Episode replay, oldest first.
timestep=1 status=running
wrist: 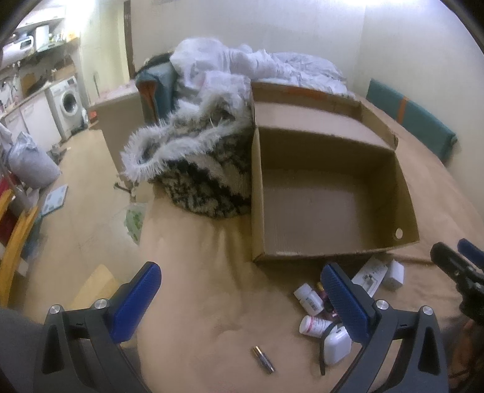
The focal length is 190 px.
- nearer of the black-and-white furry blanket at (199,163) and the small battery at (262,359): The small battery.
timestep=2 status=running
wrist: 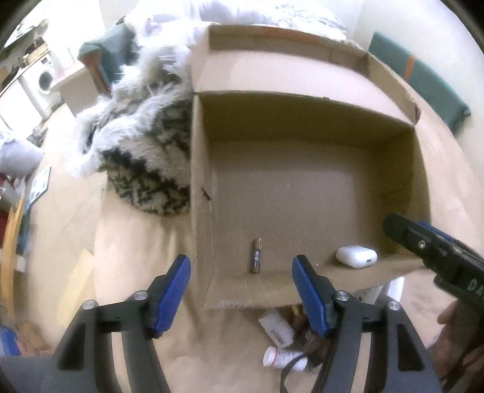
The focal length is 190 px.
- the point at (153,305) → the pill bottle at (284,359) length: 177 mm.
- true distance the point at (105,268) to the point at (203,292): 181 mm.
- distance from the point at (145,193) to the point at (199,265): 152 mm.
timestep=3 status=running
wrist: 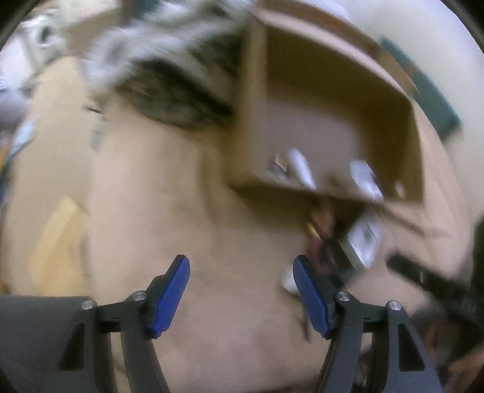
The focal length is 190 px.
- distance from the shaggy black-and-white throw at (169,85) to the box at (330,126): 245 mm.
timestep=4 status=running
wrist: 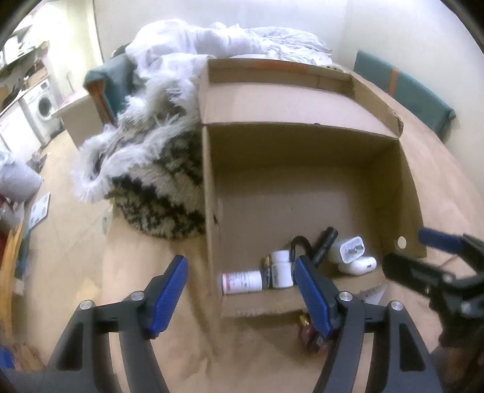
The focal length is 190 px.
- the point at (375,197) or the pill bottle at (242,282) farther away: The point at (375,197).
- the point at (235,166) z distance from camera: 272 mm.
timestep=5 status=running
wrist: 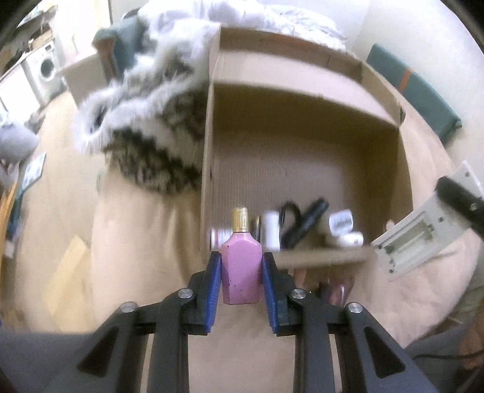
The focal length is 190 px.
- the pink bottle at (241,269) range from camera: 107 mm.
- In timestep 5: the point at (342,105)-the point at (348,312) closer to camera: The point at (348,312).
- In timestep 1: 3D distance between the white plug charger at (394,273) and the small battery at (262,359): 258 mm.
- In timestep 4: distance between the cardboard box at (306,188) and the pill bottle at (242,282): 166 mm.
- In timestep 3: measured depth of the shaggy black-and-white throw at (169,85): 208 mm.
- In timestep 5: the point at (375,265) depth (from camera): 259 mm.
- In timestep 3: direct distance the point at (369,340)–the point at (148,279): 318 mm.
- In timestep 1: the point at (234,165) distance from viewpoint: 321 mm.
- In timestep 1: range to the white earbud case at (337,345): 155 mm.
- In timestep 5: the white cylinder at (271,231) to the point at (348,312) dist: 188 mm.
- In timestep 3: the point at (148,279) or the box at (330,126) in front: The point at (148,279).
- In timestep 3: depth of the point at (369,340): 178 mm.
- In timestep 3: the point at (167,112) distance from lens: 228 mm.
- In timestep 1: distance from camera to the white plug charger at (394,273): 236 mm.
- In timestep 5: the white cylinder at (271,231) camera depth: 248 mm.
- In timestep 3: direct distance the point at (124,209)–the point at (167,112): 138 mm.
